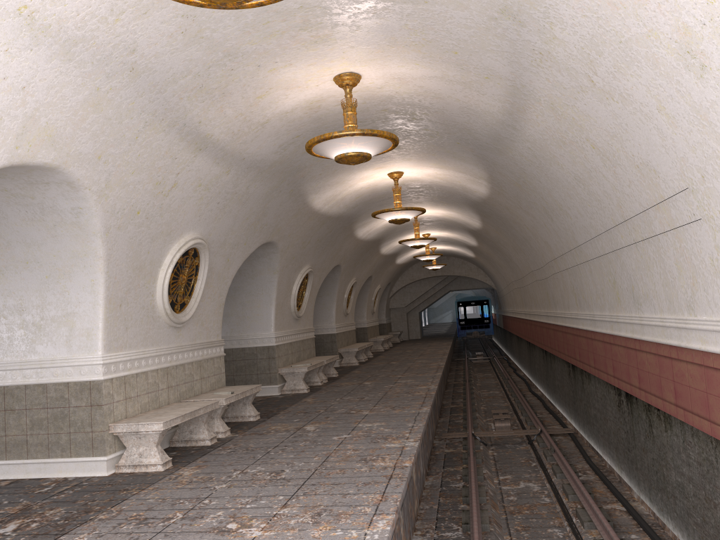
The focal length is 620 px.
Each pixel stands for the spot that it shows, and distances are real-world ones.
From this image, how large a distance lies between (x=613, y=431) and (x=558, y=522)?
206cm

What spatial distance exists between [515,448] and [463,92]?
704cm

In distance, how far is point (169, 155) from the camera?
21.3ft

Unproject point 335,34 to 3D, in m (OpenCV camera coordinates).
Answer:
(-0.22, -2.15, 5.68)

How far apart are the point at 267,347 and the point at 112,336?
582cm

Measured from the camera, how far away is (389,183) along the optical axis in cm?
1236

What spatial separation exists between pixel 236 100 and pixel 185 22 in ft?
5.21

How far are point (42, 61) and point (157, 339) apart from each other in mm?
4073

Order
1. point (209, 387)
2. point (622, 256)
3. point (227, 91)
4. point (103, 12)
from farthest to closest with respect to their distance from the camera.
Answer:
point (209, 387) > point (622, 256) > point (227, 91) > point (103, 12)

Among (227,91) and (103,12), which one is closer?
(103,12)

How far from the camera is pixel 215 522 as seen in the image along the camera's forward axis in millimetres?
4614

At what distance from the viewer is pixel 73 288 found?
6.50 meters

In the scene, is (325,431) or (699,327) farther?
(325,431)

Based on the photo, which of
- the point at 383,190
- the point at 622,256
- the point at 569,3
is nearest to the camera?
the point at 569,3

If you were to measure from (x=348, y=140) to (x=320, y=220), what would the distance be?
6296 mm

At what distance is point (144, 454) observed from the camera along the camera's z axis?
255 inches

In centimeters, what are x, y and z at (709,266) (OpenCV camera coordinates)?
(256, -3, 456)

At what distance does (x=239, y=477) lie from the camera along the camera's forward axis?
233 inches

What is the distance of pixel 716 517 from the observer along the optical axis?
5.24 meters

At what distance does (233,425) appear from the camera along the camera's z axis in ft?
29.6

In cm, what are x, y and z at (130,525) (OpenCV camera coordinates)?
(-172, 192, 468)

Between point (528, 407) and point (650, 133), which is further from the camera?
point (528, 407)

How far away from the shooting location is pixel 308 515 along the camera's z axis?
4.60m
